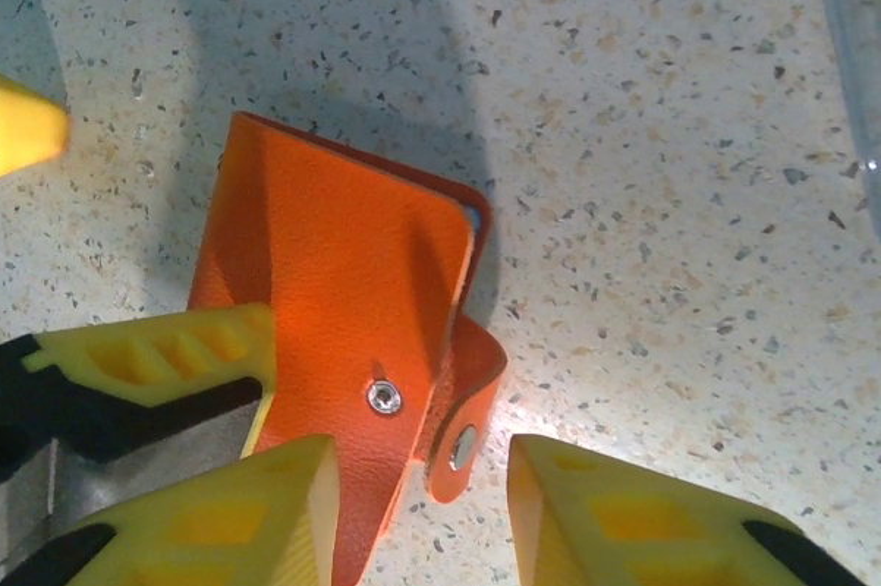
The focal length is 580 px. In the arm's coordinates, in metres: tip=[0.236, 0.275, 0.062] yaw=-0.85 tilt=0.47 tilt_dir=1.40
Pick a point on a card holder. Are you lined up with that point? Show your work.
Card holder: at (340, 261)
Where the gripper would land: (465, 400)
Offset right in the picture ≈ -0.029 m
Offset up in the picture ≈ 0.029 m
Picture right, in the arm's axes = (cos(yaw), sin(yaw)) = (cos(-0.85), sin(-0.85)) = (0.660, -0.751)
Picture up, in the arm's axes = (-sin(yaw), cos(yaw)) = (0.751, 0.660)
Move = offset right × picture right + offset up × picture up = -0.029 × (0.660, -0.751) + 0.029 × (0.751, 0.660) = (0.003, 0.041) m
Goal = tip + move = (0.236, 0.275) + (0.003, 0.041) = (0.239, 0.316) m
Distance to move = √(0.003² + 0.041²) = 0.041 m
Lined up (within 0.02 m)? 0.041 ≥ 0.02, so no
